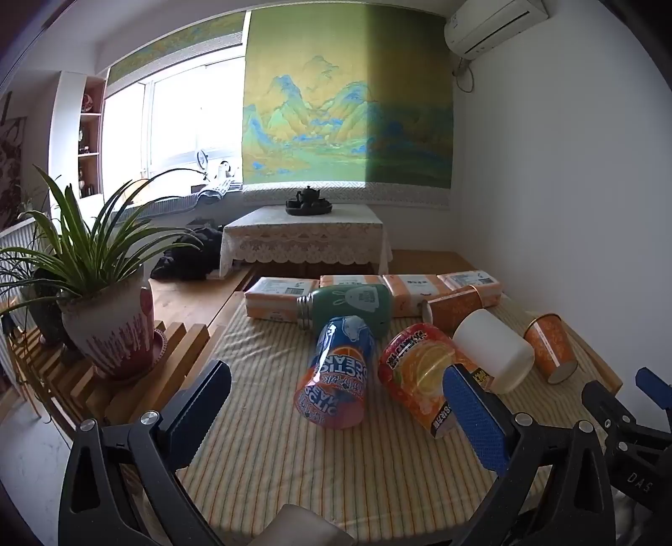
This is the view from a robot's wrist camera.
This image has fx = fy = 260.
The spot at pixel (403, 498): more than 3 in from the lens or not?
Answer: Yes
So how far away from us is the spot at pixel (155, 291) in this picture? In inches, please.
Answer: 46.3 in
Along the viewing direction, how far away is the spot at pixel (190, 279)? In inches, please.
Answer: 51.7 in
Can you measure the spot at pixel (155, 291) to the spot at pixel (403, 498)? In inches, please.
Answer: 58.3 in
